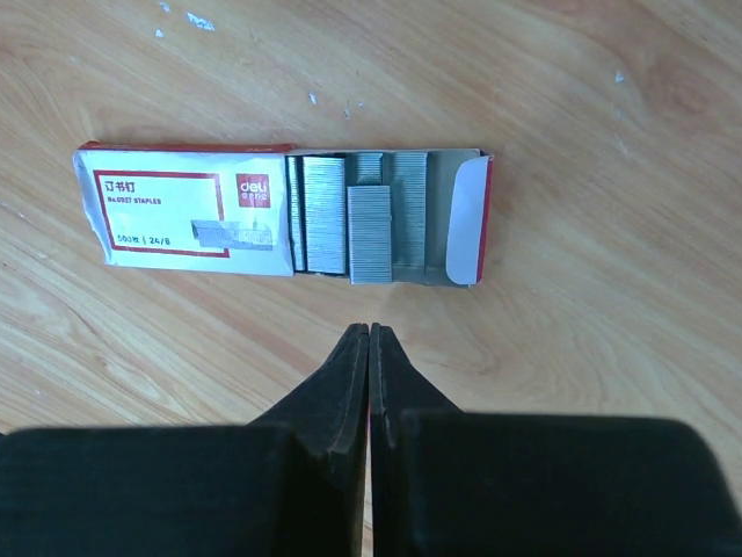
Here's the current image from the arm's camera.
[request] how far till the fingertips are even with the grey staple strip at x=368, y=197
Measure in inches. A rough figure will do.
[reply] 1 in
